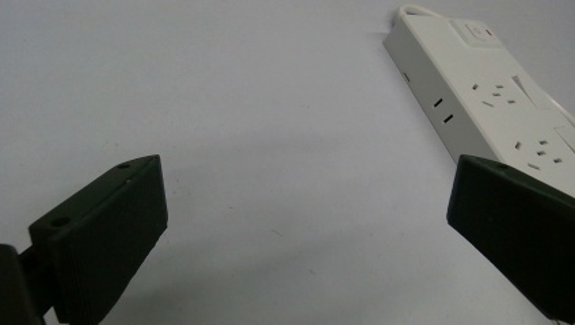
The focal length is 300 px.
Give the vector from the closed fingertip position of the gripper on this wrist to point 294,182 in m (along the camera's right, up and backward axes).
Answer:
(-0.006, -0.007, -0.031)

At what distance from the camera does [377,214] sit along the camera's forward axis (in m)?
0.147

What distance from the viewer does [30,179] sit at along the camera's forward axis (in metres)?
0.111

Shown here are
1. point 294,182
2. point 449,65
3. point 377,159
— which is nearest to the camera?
point 294,182

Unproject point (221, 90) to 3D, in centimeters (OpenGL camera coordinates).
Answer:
(-3.5, 3.9, -15.8)

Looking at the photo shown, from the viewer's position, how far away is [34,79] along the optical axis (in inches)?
5.14

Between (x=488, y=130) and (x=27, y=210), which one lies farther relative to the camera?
(x=488, y=130)

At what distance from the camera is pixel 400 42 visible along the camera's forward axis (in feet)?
0.684

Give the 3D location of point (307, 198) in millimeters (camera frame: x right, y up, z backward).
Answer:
(9, -17, -140)

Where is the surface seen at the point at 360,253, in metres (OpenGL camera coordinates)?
(0.033, -0.042, -0.134)

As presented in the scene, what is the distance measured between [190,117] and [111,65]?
4.8 cm

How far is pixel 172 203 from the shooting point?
0.122 metres

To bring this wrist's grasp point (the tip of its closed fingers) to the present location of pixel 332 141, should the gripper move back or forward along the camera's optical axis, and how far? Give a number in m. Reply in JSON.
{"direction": "forward", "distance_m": 0.050}

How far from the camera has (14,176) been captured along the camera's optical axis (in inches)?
4.32

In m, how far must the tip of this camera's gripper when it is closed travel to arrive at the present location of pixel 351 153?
0.056

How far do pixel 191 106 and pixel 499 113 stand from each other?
0.590 feet

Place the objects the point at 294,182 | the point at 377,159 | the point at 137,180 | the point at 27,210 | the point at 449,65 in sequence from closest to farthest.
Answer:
the point at 137,180 → the point at 27,210 → the point at 294,182 → the point at 377,159 → the point at 449,65

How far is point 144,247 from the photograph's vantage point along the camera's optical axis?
0.075 m

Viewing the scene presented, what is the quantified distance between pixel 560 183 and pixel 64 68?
26.2 centimetres

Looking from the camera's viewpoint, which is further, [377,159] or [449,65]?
[449,65]

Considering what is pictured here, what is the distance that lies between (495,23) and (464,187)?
0.306m

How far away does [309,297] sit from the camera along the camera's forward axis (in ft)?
0.390

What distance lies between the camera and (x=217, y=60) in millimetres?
168

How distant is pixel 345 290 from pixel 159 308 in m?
0.073

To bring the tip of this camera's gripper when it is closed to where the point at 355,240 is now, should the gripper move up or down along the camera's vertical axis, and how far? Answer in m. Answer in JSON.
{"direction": "down", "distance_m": 0.034}

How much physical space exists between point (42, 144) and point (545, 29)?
46.2 cm

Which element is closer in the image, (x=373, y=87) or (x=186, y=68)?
(x=186, y=68)
